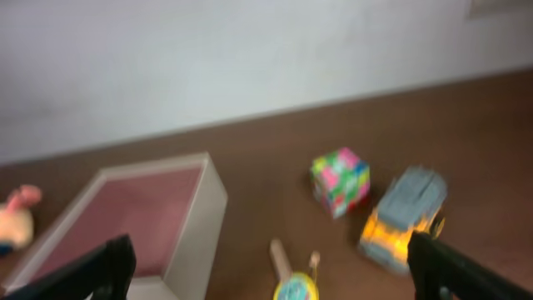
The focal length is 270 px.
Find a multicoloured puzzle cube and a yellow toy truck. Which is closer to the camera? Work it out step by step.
Multicoloured puzzle cube: pixel (339, 171), depth ≈ 35.6 cm
Yellow toy truck: pixel (405, 213), depth ≈ 27.1 cm
Comparison: 27.1 < 35.6
Closer: yellow toy truck
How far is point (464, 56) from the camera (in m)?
0.557
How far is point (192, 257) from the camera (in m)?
0.300
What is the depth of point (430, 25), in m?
0.528
